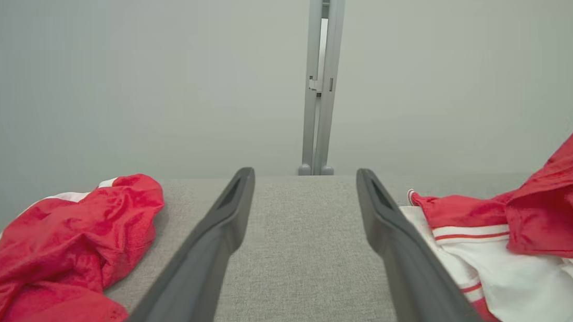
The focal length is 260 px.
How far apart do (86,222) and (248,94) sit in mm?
491

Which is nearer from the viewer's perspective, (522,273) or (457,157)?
(522,273)

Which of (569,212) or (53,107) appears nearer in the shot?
(569,212)

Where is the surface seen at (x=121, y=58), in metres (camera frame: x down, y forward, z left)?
(-0.244, 0.609, 0.391)

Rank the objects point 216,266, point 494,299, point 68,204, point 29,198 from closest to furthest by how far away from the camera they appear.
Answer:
point 216,266, point 494,299, point 68,204, point 29,198

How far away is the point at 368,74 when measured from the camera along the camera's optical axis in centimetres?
67.4

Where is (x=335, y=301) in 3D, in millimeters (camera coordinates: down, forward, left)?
(127, 226, -44)

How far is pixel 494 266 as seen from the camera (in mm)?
225

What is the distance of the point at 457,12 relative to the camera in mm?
629

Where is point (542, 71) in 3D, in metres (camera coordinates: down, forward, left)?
(-0.279, 0.724, -0.791)

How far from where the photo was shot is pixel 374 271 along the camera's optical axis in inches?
10.04

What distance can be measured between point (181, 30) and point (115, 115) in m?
0.278

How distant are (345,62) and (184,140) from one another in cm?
47.9

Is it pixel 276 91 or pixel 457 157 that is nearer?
pixel 276 91

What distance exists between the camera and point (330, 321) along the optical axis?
21.1 cm

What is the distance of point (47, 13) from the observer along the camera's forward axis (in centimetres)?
55.3

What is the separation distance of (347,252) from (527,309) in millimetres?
162

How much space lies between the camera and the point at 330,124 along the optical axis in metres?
0.725

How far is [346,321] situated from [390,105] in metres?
0.637

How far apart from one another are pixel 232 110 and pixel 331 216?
0.459m

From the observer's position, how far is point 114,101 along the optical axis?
648mm

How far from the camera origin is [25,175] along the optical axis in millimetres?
701

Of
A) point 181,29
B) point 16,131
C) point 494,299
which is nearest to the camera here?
point 494,299
